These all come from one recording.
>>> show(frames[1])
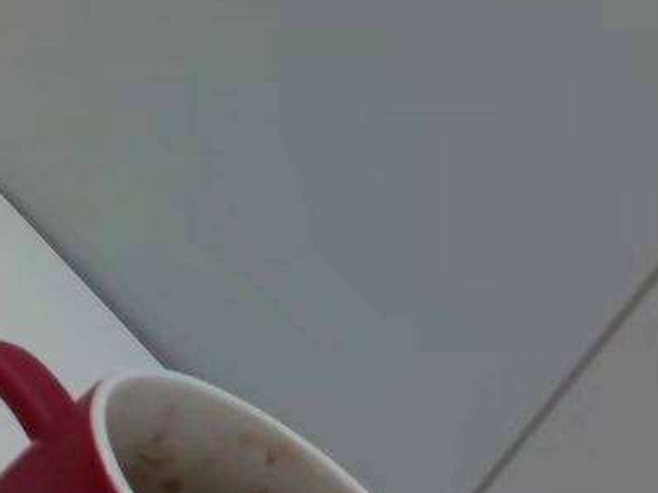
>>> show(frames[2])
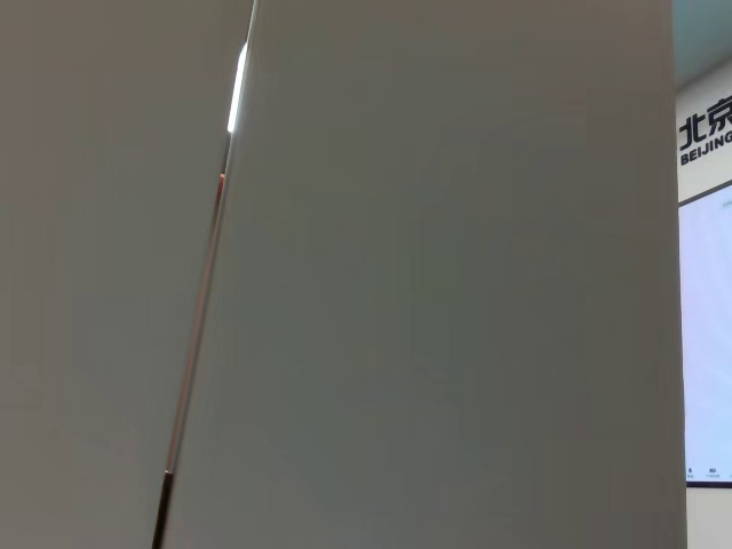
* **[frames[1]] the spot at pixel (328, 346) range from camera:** 52.2 centimeters
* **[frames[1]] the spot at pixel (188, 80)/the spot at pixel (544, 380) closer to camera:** the spot at pixel (544, 380)
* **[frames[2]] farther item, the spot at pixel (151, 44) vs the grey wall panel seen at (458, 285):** the grey wall panel seen at (458, 285)
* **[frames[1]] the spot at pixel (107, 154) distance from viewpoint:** 59.8 centimeters
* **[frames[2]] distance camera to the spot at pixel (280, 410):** 40.6 centimeters
